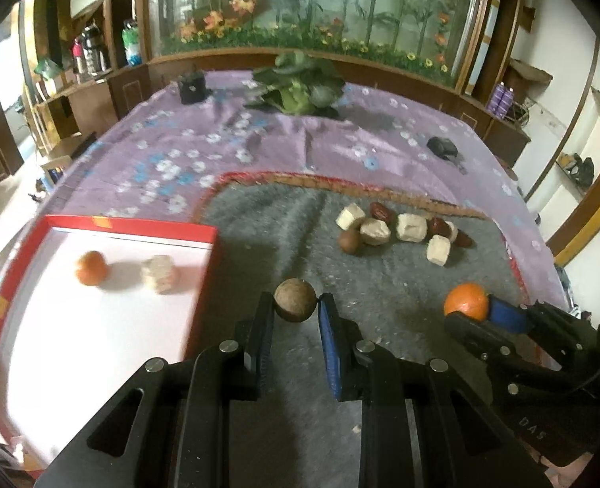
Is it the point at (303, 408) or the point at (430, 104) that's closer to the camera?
The point at (303, 408)

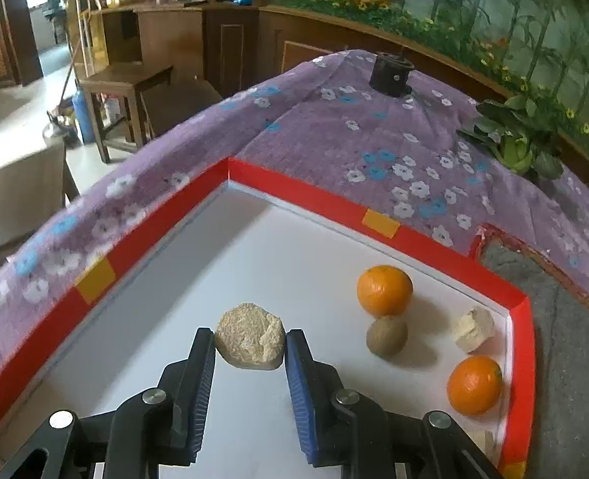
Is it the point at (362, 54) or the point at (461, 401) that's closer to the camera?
The point at (461, 401)

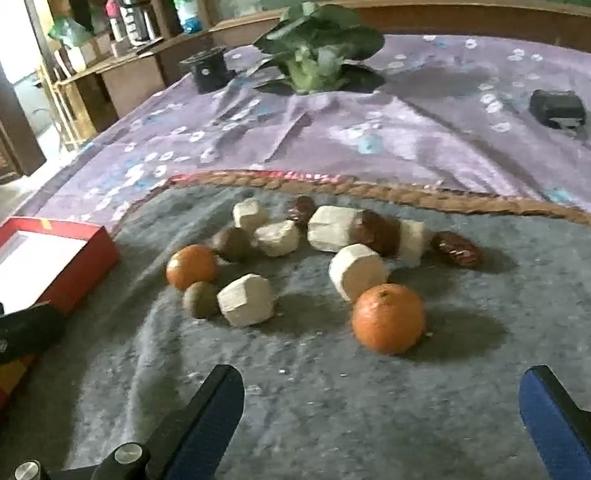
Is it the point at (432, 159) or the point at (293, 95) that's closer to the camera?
The point at (432, 159)

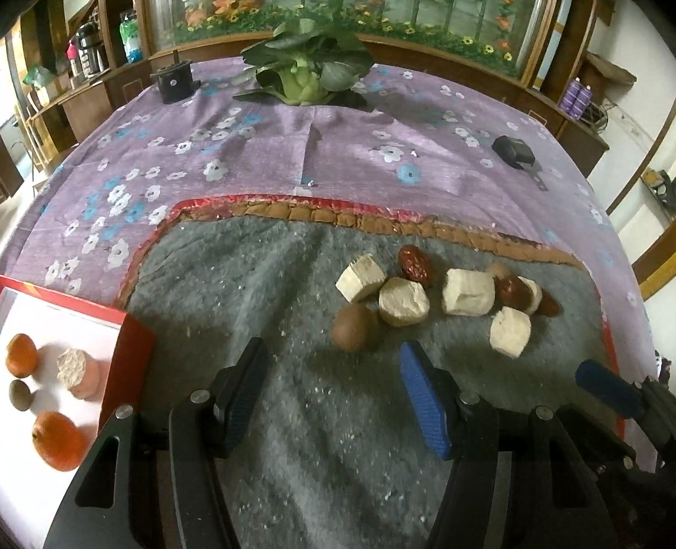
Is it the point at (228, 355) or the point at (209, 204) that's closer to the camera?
The point at (228, 355)

